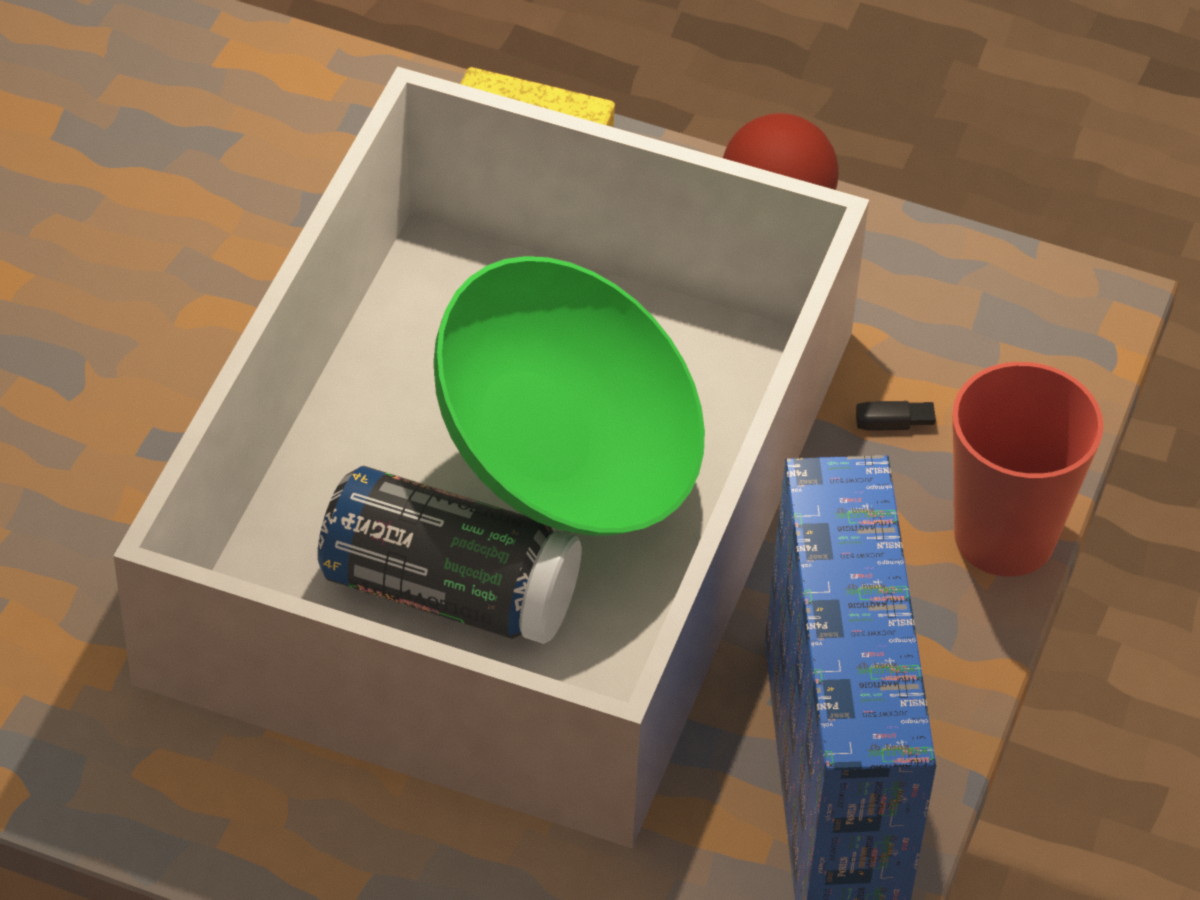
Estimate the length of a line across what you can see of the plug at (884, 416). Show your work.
True size ≈ 4.8 cm
Edge pixels: (856, 416), (935, 416)
Apparent size = 935 - 856 = 79 px
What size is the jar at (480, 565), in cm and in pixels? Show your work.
True size ≈ 14.6 cm
Edge pixels: (325, 516), (572, 594)
Apparent size = sqrt((572 - 325)^2 + (594 - 516)^2) = 259 px
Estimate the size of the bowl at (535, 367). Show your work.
True size ≈ 17.7 cm
Edge pixels: (457, 289), (676, 508)
Apparent size = sqrt((676 - 457)^2 + (508 - 289)^2) = 310 px
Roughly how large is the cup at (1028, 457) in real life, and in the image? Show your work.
True size ≈ 12.6 cm
Edge pixels: (1028, 362), (1028, 573)
Apparent size = 573 - 362 = 211 px
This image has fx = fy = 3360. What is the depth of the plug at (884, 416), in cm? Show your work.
Distance = focal length * true size / apparent size = 3360 * 4.8 / 79 = 204.2 cm
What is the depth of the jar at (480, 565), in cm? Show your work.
Distance = focal length * true size / apparent size = 3360 * 14.6 / 259 = 189.4 cm
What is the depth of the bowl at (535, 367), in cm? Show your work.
Distance = focal length * true size / apparent size = 3360 * 17.7 / 310 = 191.8 cm
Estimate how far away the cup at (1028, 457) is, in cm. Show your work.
Distance = focal length * true size / apparent size = 3360 * 12.6 / 211 = 200.6 cm
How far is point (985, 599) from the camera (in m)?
1.949
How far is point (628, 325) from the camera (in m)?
1.979
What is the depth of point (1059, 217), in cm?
318.5
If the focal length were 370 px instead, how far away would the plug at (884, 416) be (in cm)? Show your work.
Distance = focal length * true size / apparent size = 370 * 4.8 / 79 = 22.5 cm
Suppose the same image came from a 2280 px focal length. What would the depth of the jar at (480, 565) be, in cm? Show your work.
Distance = focal length * true size / apparent size = 2280 * 14.6 / 259 = 128.5 cm
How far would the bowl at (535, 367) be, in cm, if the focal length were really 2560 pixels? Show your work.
Distance = focal length * true size / apparent size = 2560 * 17.7 / 310 = 146.2 cm
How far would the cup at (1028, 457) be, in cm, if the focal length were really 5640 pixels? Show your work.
Distance = focal length * true size / apparent size = 5640 * 12.6 / 211 = 336.8 cm
